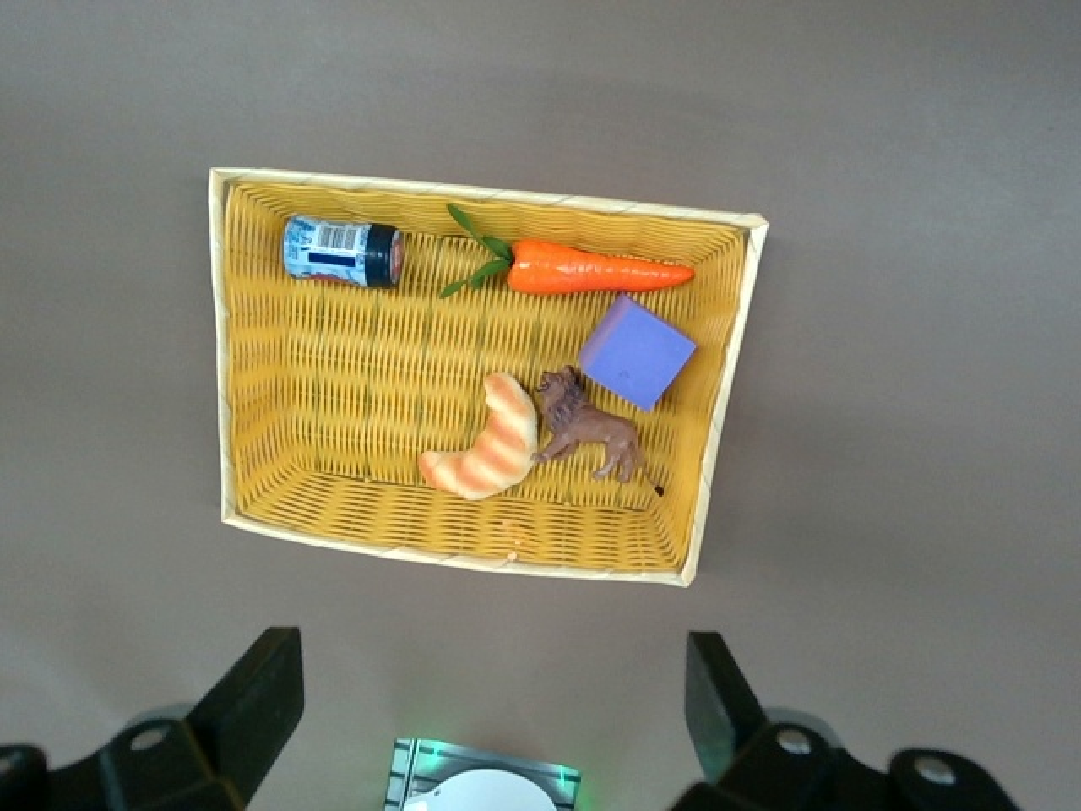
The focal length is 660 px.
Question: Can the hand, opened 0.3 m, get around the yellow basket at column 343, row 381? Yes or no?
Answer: No.

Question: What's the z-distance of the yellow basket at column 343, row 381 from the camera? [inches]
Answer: Roughly 21.6 in from the viewpoint.

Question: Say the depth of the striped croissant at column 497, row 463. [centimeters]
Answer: It's 52.5 cm away.

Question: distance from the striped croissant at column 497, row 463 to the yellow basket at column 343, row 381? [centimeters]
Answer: Just about 15.0 cm.

